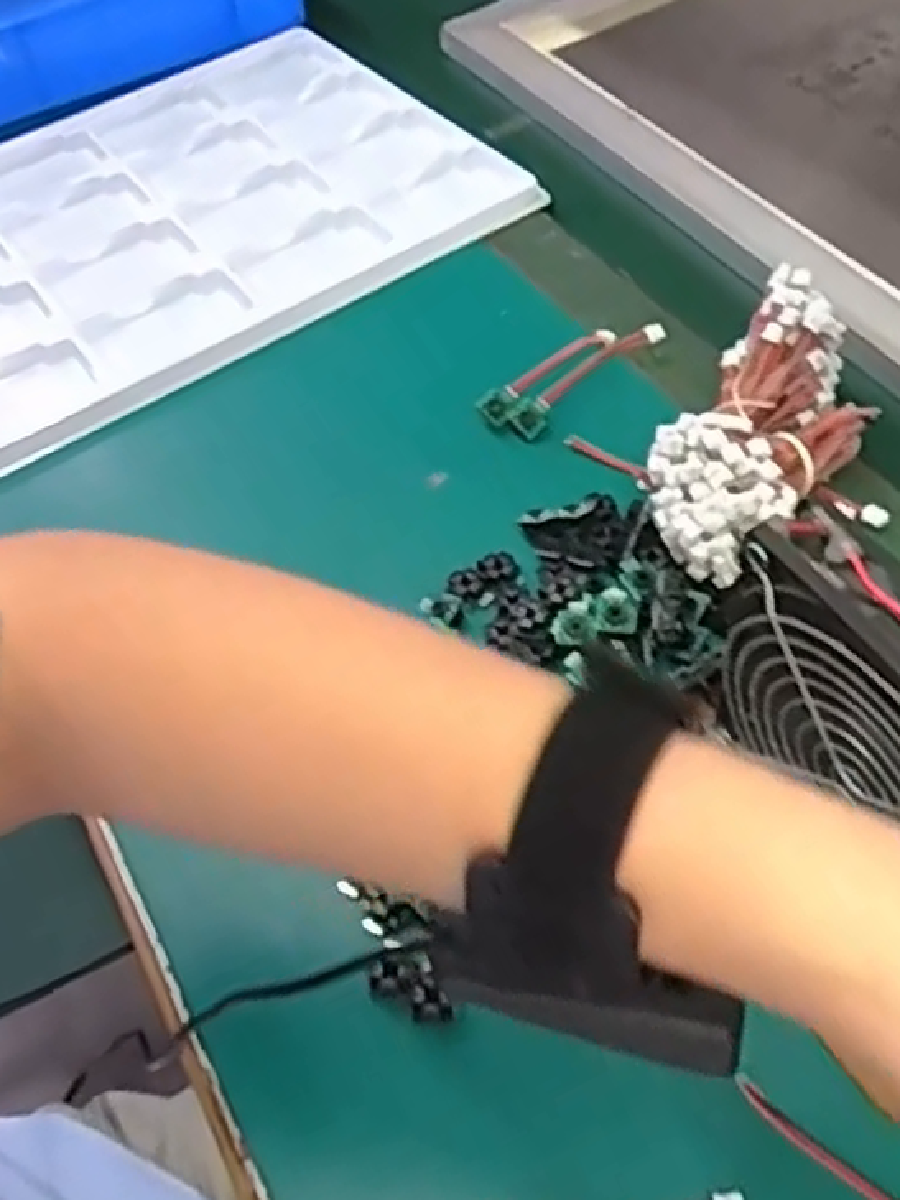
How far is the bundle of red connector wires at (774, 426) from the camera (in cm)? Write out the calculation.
Edges: (844, 324), (672, 558)
Physical size ~ 12.2 cm
Size in the image = sqrt((844 - 672)**2 + (558 - 324)**2) = 290 px
Focal length ~ 1130 px
Distance = focal length * physical size / size in the image = 1130 * 12.2 / 290 = 47.5 cm
